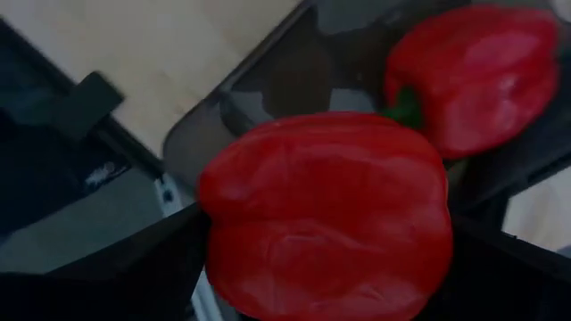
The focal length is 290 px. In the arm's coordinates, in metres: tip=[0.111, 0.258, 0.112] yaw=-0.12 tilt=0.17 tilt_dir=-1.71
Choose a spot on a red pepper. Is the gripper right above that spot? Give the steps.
Red pepper: at (326, 214)
Going straight down, the gripper lands at: (314, 211)
Offset right in the picture: about 0.000 m
Offset up in the picture: about 0.020 m
Picture right, in the arm's axes = (cos(yaw), sin(yaw)) = (cos(-0.12), sin(-0.12)) = (0.993, -0.120)
Picture up, in the arm's axes = (-sin(yaw), cos(yaw)) = (0.120, 0.993)
Move = offset right * picture right + offset up * picture up = 0.000 * (0.993, -0.120) + 0.020 * (0.120, 0.993) = (0.002, 0.020) m
Target = tip + move = (0.111, 0.258) + (0.002, 0.020) = (0.113, 0.278) m
Distance to move = sqrt(0.002^2 + 0.020^2) = 0.02010 m
Lined up (within 0.02 m)? 0.02010 >= 0.02, so no
